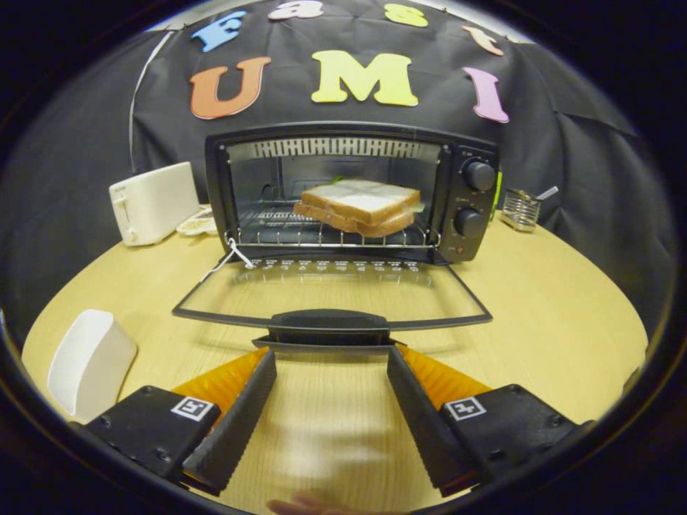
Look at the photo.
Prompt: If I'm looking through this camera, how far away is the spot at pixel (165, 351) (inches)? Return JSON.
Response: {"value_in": 5.7}

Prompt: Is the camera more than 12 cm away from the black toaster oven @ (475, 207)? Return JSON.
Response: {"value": true}

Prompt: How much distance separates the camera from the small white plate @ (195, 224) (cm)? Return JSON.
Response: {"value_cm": 39.9}

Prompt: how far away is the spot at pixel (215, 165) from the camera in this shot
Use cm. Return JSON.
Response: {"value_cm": 20.8}

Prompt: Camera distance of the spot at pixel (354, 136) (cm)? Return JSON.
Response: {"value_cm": 20.1}

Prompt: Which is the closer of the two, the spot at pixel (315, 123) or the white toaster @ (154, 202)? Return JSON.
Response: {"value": "spot at pixel (315, 123)"}

